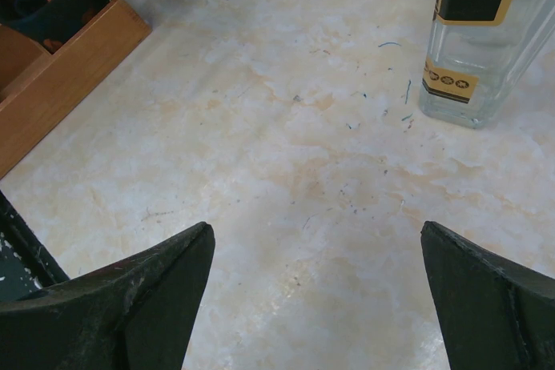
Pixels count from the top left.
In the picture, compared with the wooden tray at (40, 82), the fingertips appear lower.
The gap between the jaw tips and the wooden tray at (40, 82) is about 34.3 cm.
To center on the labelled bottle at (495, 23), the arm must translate right.
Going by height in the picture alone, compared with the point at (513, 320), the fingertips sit higher.
